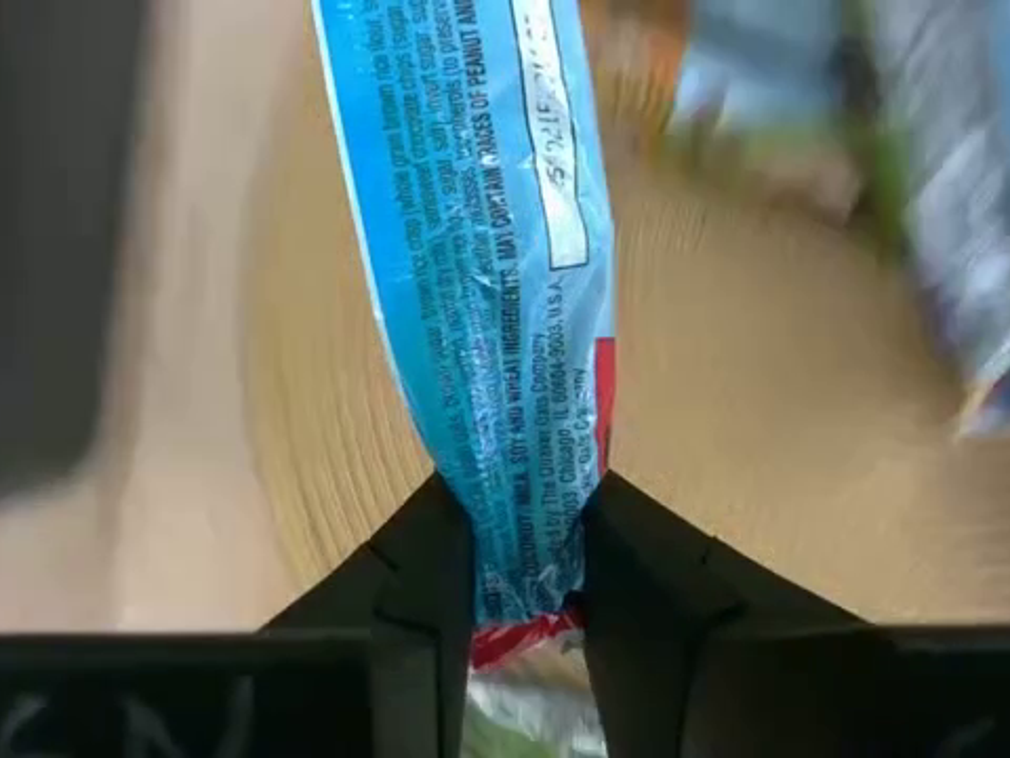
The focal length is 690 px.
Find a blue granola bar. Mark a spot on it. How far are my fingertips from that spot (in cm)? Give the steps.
Where the fingertips would meet: pixel (533, 489), depth ≈ 10.9 cm
Blue granola bar: pixel (482, 316), depth ≈ 8.3 cm
Ahead = object depth - fingertip depth = 8.3 - 10.9 = -2.6 cm
Right of the fingertips ≈ -0.9 cm
Down from the fingertips ≈ -2.5 cm
Total distance = √(ahead² + right² + down²) = √((-2.6)² + (-0.9)² + (-2.5)²) = 3.7 cm
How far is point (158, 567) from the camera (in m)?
0.20
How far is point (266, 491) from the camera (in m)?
0.20
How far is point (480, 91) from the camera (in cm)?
8.0
